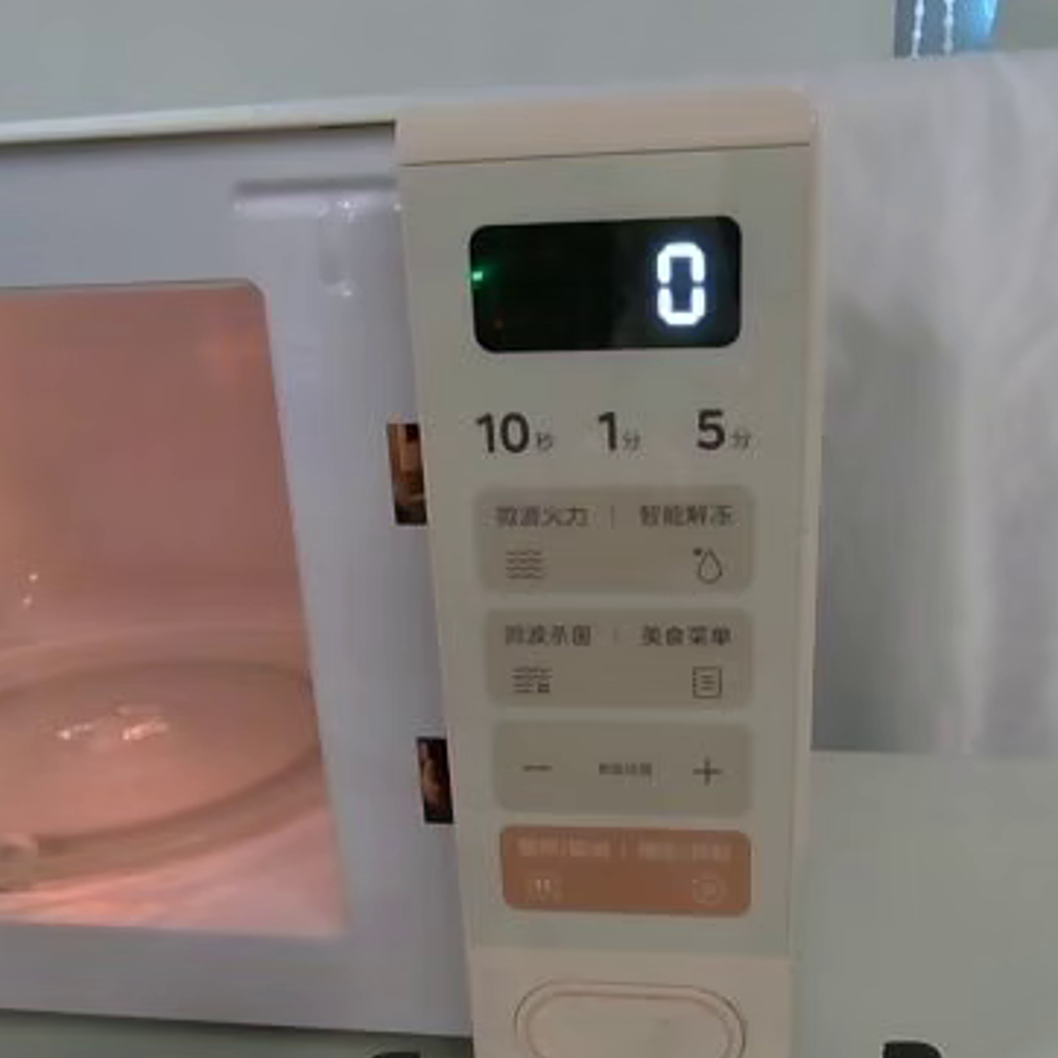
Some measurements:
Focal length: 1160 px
Prompt: What does the orange key at (623, 869) measure lengthwise?
(A) 1.3 cm
(B) 5.8 cm
(C) 2.7 cm
(D) 0.6 cm
Response: B

Prompt: Could you estimate how far the orange key at (623, 869) is from the camera?
(A) 62.4 cm
(B) 41.2 cm
(C) 27.2 cm
Response: C

